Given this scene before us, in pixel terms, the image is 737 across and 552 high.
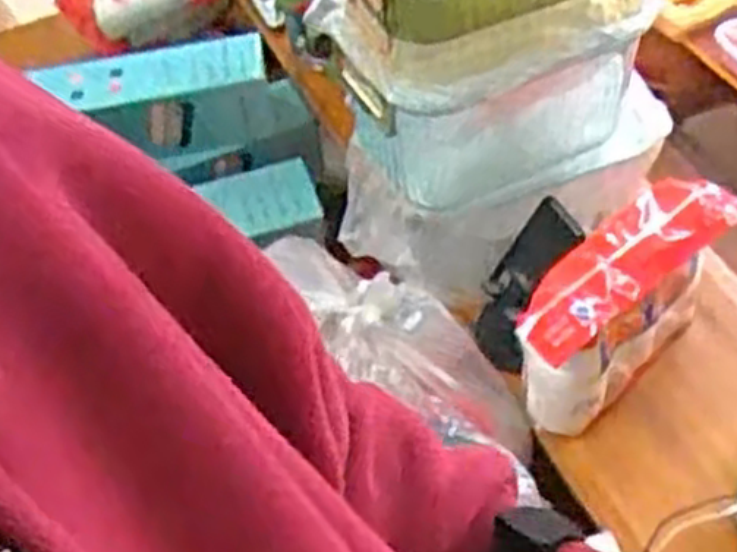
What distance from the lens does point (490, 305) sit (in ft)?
3.470

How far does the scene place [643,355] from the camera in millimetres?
1006

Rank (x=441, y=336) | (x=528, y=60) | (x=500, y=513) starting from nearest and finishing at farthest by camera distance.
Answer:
(x=500, y=513), (x=528, y=60), (x=441, y=336)

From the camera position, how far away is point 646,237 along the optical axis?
3.157 feet

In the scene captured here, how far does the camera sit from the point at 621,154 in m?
1.029

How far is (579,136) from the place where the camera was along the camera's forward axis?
1.010 m

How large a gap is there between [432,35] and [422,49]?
1.5 centimetres

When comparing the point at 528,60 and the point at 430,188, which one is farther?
the point at 430,188

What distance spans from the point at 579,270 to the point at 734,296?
0.857 feet

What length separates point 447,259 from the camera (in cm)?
104.6

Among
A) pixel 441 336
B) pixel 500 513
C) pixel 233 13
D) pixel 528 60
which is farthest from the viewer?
pixel 233 13

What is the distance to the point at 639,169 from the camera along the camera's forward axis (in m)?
1.046

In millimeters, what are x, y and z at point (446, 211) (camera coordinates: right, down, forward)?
(71, -59, 982)

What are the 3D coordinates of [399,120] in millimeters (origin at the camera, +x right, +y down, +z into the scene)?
(26, -130, 892)

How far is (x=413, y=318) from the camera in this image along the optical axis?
0.961 meters

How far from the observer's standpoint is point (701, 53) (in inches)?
86.98

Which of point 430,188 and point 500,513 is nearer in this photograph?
point 500,513

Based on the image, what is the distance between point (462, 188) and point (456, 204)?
0.052ft

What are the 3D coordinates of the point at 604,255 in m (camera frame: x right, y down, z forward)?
(0.205, -0.018, 0.927)

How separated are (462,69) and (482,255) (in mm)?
225

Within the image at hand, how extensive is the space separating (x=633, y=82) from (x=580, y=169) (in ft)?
0.398

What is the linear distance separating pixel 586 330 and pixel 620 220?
15.2cm

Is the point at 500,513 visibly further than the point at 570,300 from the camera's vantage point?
No
